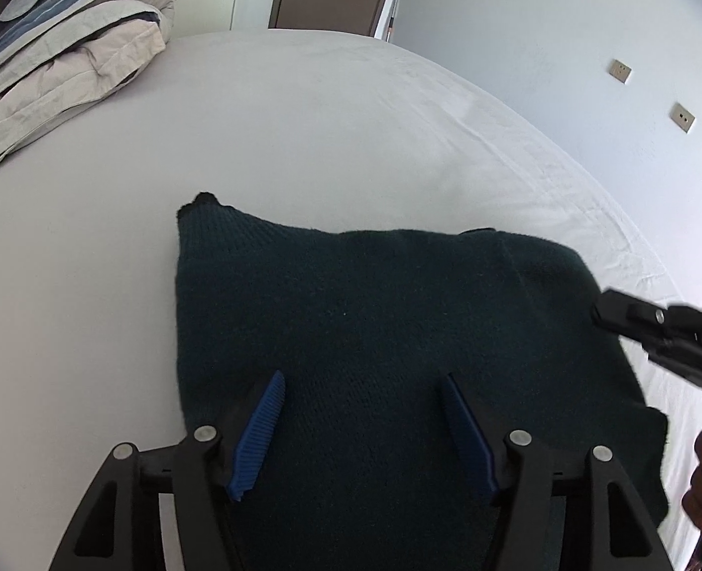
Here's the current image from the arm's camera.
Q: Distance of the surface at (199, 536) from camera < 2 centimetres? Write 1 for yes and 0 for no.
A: 0
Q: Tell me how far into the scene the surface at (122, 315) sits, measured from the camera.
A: 13.0 centimetres
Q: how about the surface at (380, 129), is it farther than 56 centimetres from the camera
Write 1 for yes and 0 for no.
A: 0
